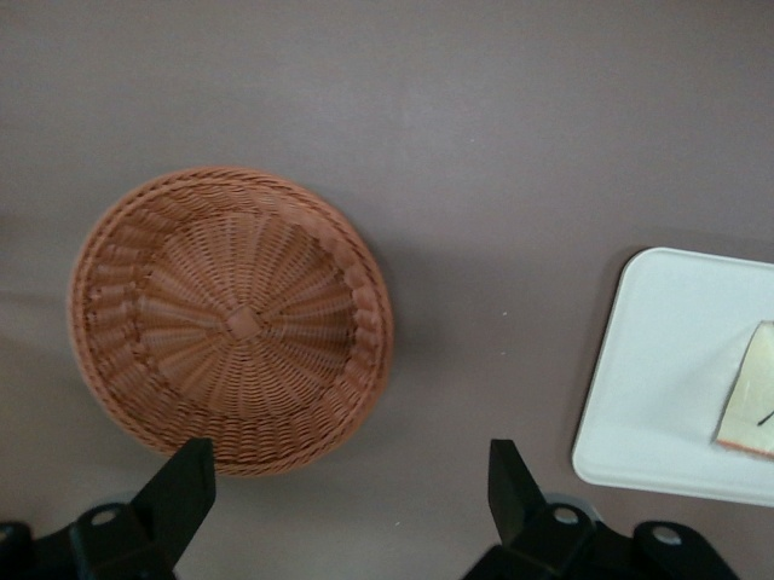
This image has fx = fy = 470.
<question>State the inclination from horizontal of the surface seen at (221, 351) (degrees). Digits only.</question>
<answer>5</answer>
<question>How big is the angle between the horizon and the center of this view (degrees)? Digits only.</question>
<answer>77</answer>
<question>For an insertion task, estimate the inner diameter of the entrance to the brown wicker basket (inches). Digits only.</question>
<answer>11</answer>
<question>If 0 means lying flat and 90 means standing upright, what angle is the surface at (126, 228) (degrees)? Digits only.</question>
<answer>57</answer>
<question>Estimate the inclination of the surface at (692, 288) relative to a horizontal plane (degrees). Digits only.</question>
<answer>0</answer>
